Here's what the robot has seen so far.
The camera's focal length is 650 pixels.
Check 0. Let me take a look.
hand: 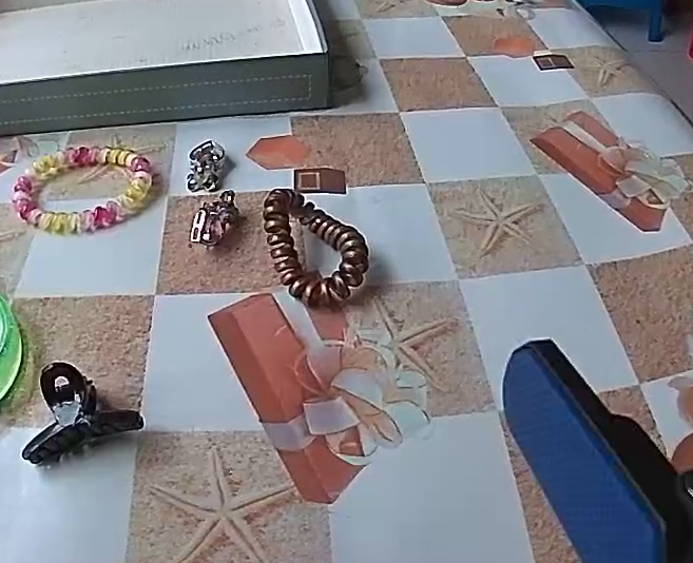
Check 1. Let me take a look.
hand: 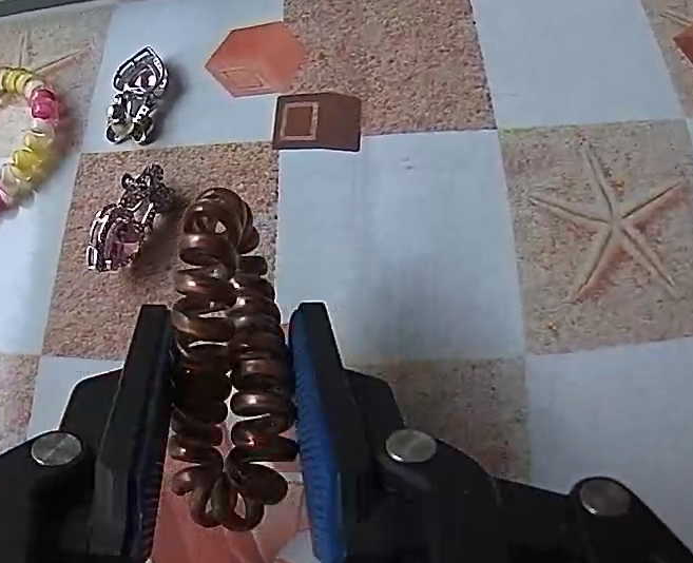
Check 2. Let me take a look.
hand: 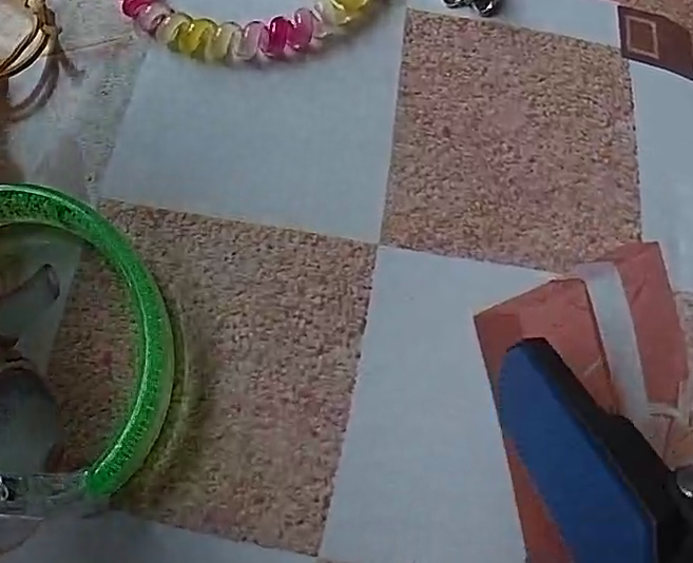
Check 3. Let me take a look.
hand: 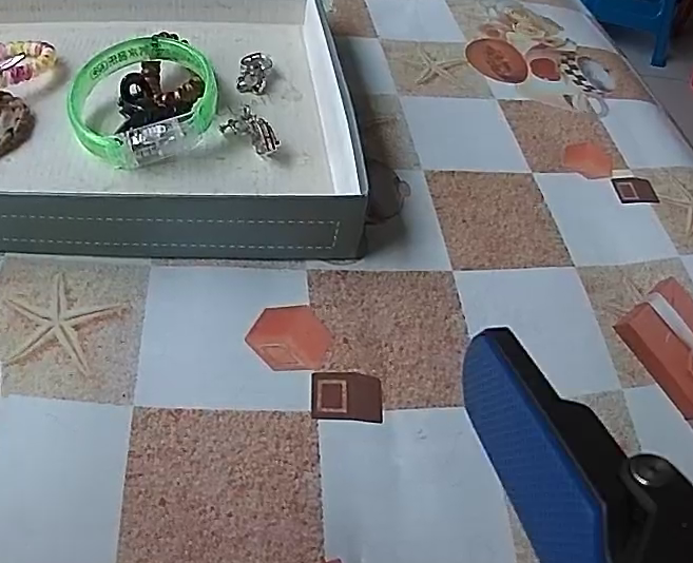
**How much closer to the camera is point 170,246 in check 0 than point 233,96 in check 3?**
2.1 inches

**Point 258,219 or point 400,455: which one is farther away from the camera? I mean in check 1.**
Point 258,219

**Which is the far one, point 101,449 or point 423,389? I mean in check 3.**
Point 423,389

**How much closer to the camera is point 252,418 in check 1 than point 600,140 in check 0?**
9.8 inches

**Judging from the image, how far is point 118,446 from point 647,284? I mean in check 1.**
5.5 inches

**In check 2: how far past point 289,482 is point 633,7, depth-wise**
1.6 inches

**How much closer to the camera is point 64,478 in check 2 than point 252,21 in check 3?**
11.0 inches

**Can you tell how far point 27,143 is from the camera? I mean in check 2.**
5.6 inches

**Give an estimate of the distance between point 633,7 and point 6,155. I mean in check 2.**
7.0 inches

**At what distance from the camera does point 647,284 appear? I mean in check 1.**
6.4 inches

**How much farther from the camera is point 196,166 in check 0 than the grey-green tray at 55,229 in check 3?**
3.1 inches

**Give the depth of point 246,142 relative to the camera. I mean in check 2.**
5.7 inches

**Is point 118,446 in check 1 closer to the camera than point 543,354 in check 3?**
Yes

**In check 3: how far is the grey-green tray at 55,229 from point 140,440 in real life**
3.7 inches

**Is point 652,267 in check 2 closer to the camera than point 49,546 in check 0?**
Yes

